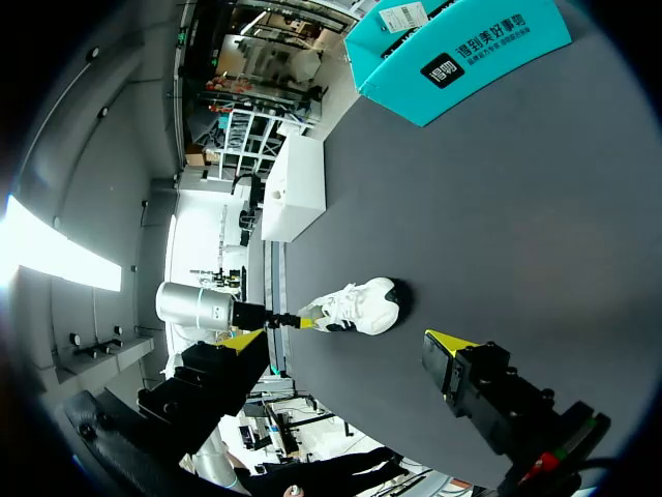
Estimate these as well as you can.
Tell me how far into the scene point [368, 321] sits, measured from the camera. Maybe 387 millimetres.
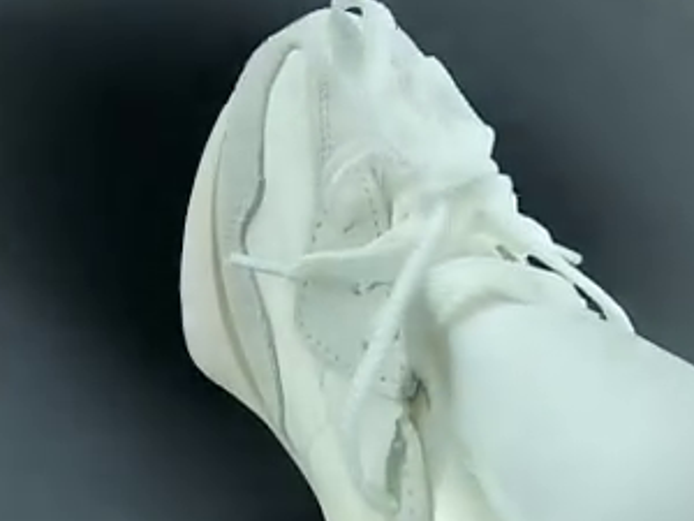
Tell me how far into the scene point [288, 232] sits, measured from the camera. Maybe 151 millimetres.
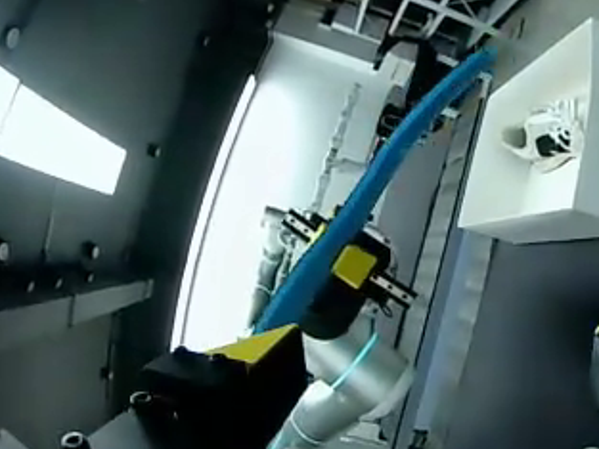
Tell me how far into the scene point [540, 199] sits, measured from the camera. Maybe 696 millimetres.
